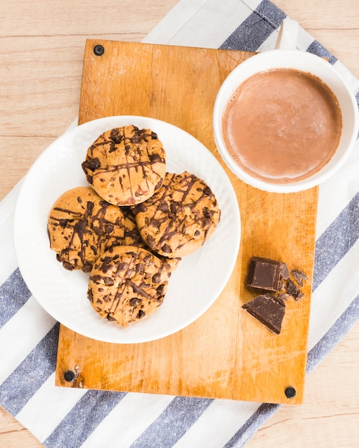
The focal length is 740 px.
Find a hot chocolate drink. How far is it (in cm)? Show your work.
Pixel: (282, 124)
Edges: (225, 140), (340, 110)
Span in the image = √((340 - 225)² + (140 - 110)²) = 119 px
Real span ≈ 8.9 cm
Distance = focal length · real span / span in the image = 740 · 8.9 / 119 = 55.3 cm
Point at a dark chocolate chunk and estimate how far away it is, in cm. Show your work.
Pixel: (267, 310)
Edges: (251, 300), (281, 321)
Span in the image = √((281 - 251)² + (321 - 300)²) = 37 px
Real span ≈ 3.0 cm
Distance = focal length · real span / span in the image = 740 · 3.0 / 37 = 60.0 cm
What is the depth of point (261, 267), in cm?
60.9
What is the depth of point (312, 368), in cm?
68.7
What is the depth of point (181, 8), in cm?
69.1
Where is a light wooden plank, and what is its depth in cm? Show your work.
Pixel: (260, 237)
Edges: (163, 46), (226, 395)
Span in the image = √((226 - 163)² + (395 - 46)²) = 355 px
Real span ≈ 30.3 cm
Distance = focal length · real span / span in the image = 740 · 30.3 / 355 = 63.2 cm
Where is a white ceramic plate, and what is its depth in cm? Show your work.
Pixel: (74, 285)
Edges: (16, 212), (235, 260)
Span in the image = √((235 - 16)² + (260 - 212)²) = 224 px
Real span ≈ 18.0 cm
Distance = focal length · real span / span in the image = 740 · 18.0 / 224 = 59.5 cm
